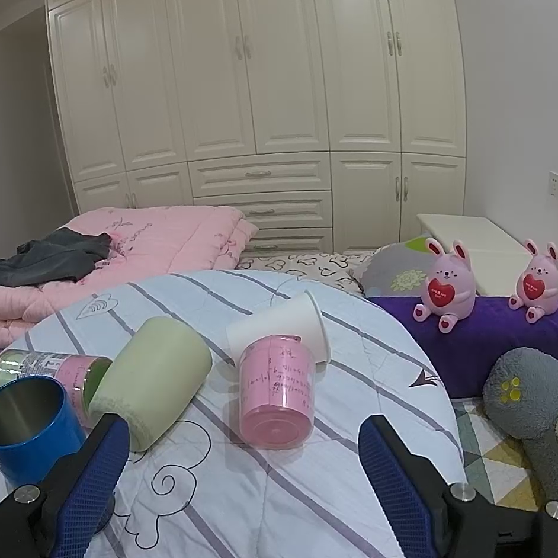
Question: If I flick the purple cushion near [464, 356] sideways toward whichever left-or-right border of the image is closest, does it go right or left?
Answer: right

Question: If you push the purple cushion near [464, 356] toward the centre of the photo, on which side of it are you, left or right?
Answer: right

